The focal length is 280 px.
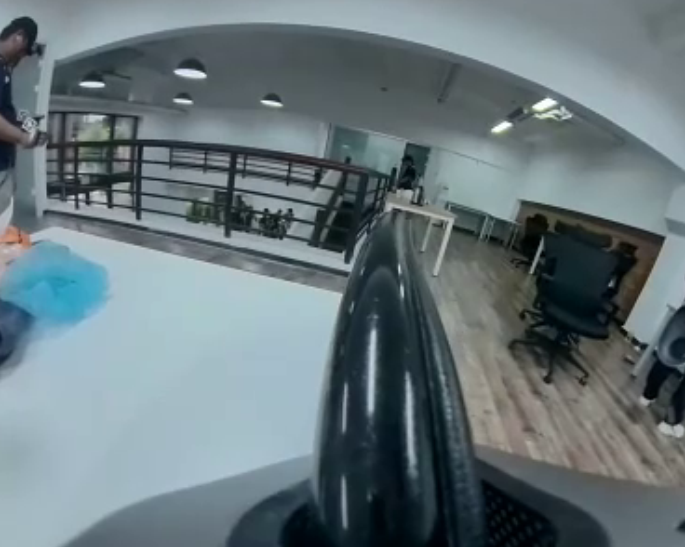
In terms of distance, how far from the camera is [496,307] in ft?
8.67

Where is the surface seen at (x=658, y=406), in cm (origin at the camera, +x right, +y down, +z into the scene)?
(250.5, 105.0, 122.3)

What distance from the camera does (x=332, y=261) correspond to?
2895 millimetres

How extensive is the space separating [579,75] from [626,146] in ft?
8.77

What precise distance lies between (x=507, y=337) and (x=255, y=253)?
249.9cm

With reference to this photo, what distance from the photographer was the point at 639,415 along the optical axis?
1156 millimetres

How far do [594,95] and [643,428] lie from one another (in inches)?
114.46

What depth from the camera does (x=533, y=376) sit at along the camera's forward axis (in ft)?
5.11

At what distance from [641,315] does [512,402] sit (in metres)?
2.86

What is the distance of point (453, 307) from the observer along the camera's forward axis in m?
2.46

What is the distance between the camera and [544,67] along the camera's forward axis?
6.004 feet

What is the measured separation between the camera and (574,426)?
1115mm

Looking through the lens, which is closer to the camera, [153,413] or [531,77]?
[153,413]

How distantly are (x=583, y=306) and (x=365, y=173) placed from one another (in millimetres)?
2213

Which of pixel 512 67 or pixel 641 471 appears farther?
pixel 512 67

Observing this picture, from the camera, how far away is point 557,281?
71.49 inches

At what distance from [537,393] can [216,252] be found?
3.07m

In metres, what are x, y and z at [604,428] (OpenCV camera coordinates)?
(1.549, 0.938, 1.079)

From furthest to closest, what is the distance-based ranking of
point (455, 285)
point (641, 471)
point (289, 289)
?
point (455, 285) > point (641, 471) > point (289, 289)

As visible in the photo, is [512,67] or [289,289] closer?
[289,289]

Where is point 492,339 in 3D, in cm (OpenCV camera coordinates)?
(119.1, 52.6, 199.6)

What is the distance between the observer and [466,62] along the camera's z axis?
208.8 centimetres

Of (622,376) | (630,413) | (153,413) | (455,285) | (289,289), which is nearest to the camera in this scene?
(153,413)
